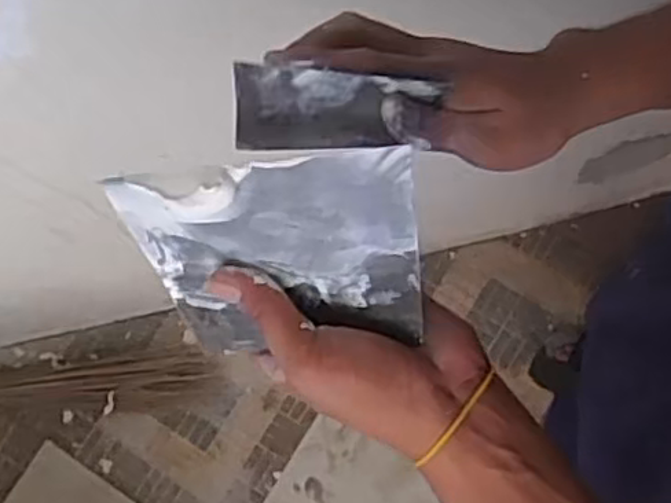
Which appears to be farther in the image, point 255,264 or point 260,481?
point 260,481

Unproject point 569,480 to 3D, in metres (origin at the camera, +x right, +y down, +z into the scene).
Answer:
(0.106, 0.104, 0.380)

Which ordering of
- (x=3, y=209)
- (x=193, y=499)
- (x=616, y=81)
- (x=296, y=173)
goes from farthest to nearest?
1. (x=193, y=499)
2. (x=3, y=209)
3. (x=616, y=81)
4. (x=296, y=173)

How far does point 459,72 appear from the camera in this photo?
389 millimetres

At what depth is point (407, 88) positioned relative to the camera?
1.197ft

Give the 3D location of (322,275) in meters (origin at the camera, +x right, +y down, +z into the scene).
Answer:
(-0.006, 0.011, 0.381)

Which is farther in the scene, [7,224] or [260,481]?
[260,481]

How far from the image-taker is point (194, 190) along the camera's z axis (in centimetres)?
36.9

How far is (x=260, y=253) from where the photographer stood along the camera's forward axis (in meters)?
0.387

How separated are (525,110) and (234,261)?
0.503 feet

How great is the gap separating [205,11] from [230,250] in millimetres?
346

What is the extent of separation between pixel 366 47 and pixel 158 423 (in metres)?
1.261

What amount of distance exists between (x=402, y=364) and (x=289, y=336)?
0.168ft

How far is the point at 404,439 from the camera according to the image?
37.2 centimetres

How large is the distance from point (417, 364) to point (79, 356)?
131.1 centimetres

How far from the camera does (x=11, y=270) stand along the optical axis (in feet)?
3.998

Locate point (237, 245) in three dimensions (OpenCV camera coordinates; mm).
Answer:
(-45, -3, 389)

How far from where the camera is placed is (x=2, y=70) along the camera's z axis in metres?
0.704

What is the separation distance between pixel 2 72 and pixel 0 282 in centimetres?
63.4

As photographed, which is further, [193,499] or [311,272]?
[193,499]

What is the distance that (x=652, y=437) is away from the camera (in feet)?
1.194

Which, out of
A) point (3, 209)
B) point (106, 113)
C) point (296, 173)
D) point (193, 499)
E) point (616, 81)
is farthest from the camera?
point (193, 499)

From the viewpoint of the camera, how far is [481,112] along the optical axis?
0.387 meters
